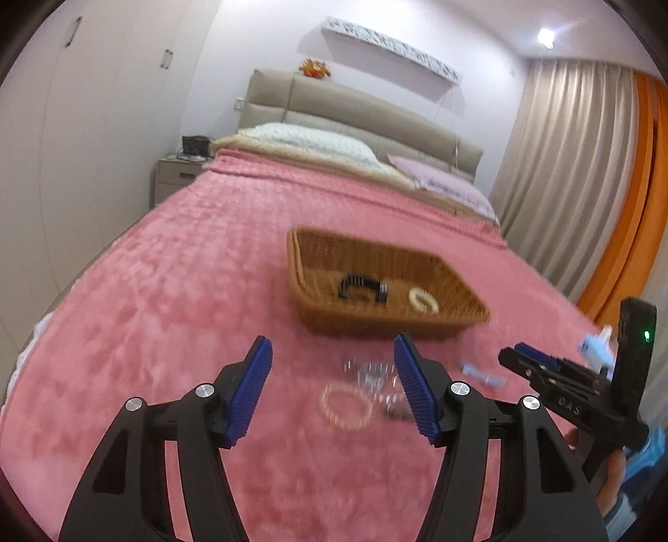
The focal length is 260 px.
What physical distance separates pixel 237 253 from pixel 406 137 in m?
1.709

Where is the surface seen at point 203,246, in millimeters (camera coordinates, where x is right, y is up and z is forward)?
(-208, 48, 372)

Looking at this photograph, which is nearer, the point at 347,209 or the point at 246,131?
the point at 347,209

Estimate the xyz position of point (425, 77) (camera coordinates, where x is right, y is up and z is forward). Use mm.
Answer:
(741, 1603, 1516)

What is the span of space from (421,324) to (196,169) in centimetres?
162.7

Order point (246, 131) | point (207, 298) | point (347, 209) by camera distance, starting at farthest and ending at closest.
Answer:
point (246, 131)
point (347, 209)
point (207, 298)

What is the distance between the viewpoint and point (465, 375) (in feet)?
0.947

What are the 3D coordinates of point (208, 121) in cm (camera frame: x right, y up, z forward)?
(-93.1, 115.1, 148.7)

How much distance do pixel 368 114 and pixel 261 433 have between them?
1.836 metres

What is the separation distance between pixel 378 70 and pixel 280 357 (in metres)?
2.086

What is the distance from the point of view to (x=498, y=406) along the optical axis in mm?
65

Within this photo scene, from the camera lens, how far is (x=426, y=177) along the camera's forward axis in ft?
4.166

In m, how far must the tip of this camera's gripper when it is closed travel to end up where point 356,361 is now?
0.152

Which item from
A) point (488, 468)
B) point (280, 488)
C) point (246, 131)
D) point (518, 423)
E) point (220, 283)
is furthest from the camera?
point (246, 131)

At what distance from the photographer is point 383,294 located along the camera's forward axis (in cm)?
30.3

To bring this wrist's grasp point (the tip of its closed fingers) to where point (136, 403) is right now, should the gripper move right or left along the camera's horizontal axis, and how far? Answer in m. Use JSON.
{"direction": "left", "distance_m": 0.064}

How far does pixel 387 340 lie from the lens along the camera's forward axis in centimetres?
31.0

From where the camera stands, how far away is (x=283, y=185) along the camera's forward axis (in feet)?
2.817

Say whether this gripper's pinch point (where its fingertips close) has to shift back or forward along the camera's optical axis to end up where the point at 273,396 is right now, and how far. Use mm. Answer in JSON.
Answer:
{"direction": "forward", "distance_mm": 71}

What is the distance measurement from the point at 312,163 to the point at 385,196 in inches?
14.30

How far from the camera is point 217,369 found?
0.204 m

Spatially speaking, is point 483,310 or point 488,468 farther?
point 483,310

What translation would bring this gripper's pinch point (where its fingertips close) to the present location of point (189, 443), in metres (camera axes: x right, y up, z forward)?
(-0.038, -0.009, -0.082)

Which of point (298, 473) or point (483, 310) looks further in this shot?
point (483, 310)

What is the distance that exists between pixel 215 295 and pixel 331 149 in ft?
3.507

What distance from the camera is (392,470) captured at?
0.164m

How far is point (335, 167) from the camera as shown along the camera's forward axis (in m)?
1.121
